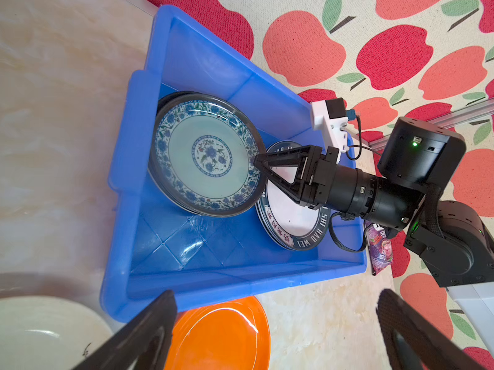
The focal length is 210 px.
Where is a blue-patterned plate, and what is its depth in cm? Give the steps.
Position in the image: (206, 142)
Endpoints: (200, 213), (219, 99)
Size in the image = sqrt((219 - 200)**2 + (213 - 99)**2) = 116 px
True size ~ 14.5 cm
Distance from the camera = focal length * true size / size in the image = 210 * 14.5 / 116 = 26.2 cm
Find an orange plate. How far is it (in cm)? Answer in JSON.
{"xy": [221, 334], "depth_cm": 25.5}
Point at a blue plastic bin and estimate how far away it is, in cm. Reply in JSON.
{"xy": [217, 260], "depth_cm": 27.1}
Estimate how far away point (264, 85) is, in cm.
27.5
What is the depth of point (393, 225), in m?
0.252
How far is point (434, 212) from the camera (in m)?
0.219
